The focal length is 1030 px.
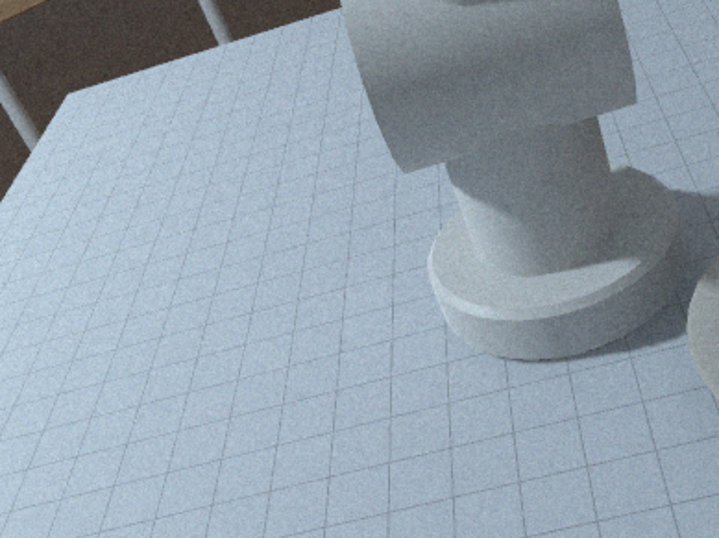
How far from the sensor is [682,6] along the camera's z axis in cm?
79.2

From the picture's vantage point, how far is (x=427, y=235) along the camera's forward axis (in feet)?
2.16

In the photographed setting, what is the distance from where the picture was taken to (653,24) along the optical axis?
2.573 ft

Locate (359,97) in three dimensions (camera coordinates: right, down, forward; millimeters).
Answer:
(1, -145, 864)

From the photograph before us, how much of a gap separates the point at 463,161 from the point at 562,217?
0.06 meters

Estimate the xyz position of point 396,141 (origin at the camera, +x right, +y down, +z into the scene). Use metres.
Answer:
(0.017, -0.059, 0.470)

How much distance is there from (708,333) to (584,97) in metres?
0.13

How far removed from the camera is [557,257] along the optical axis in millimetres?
517

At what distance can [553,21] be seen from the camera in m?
0.44

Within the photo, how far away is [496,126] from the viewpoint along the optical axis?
46.8cm

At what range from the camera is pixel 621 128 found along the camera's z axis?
679mm

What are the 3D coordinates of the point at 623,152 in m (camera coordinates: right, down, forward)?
(0.172, -0.076, 0.655)

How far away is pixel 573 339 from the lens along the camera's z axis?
0.51 metres

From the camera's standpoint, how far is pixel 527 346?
1.703ft
